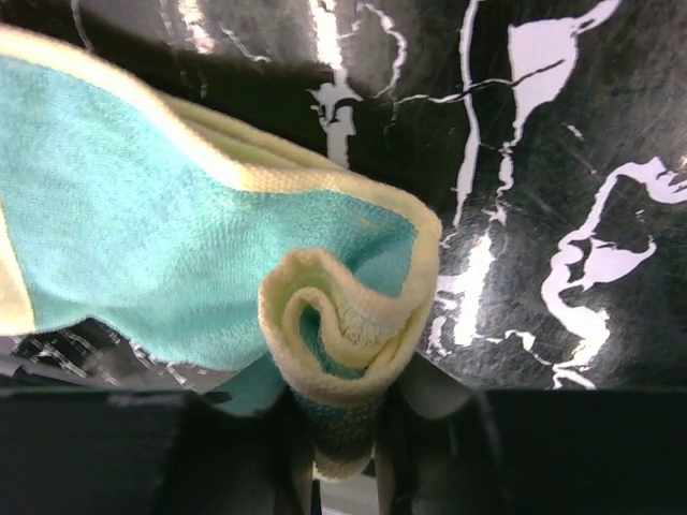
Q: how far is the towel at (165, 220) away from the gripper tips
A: 6.7 cm
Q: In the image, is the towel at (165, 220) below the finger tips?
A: no
